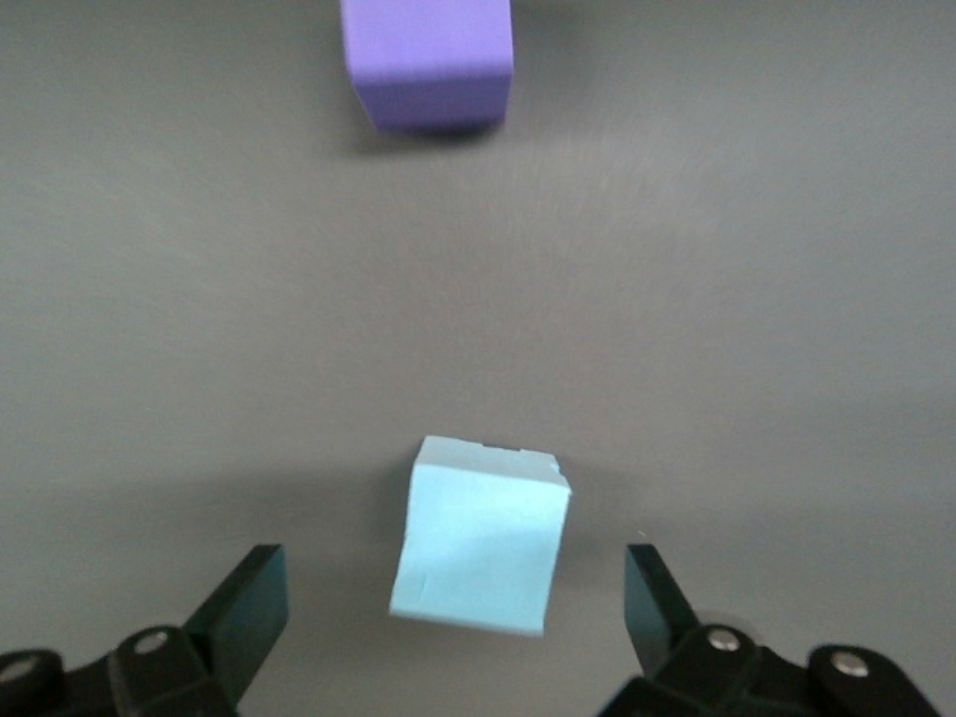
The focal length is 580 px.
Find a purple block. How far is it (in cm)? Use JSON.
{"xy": [429, 60], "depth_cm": 20.9}
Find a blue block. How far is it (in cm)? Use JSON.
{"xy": [481, 535], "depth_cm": 21.2}
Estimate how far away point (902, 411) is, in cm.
28.3
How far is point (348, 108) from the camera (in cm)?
26.8
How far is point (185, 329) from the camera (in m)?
0.274
